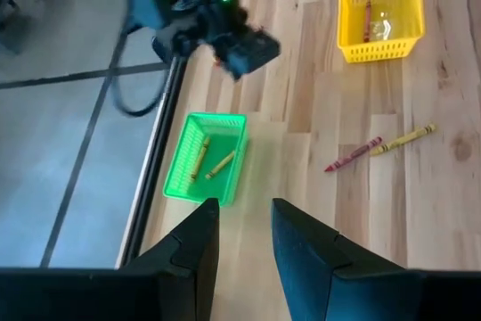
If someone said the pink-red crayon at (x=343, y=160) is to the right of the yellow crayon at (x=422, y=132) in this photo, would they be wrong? yes
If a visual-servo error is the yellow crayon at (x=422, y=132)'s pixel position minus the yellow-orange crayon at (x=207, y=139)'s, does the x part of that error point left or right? right
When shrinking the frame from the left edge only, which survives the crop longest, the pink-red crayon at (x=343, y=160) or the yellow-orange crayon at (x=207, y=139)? the pink-red crayon
